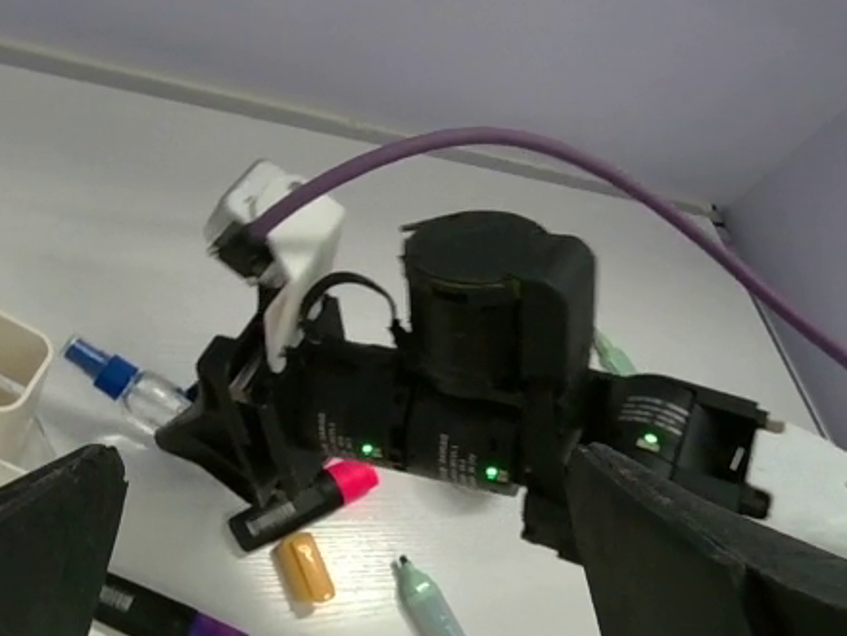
- Seen from the reverse side of a transparent slide of this photo, which side of the pale green marker at (444, 635) is the purple-black highlighter at (171, 619) on: left or right?
= right
- If the arm adds an item to the left end of the row formed by the purple-black highlighter at (171, 619) and the pale green marker at (444, 635), which one does it go next to, the purple-black highlighter at (171, 619) or the pale green marker at (444, 635)?
= the purple-black highlighter
